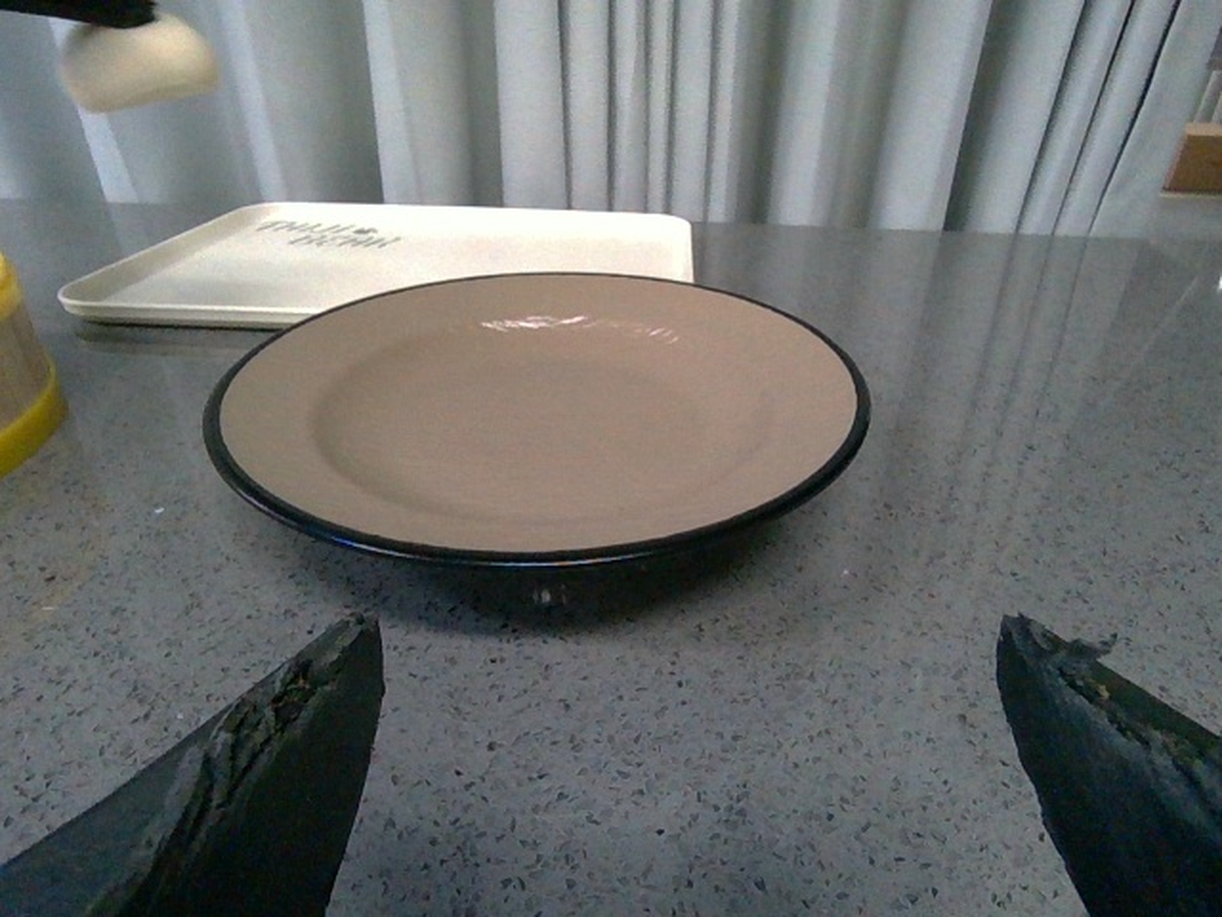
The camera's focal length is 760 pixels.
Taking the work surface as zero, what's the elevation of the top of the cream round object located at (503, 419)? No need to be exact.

about 0.05 meters

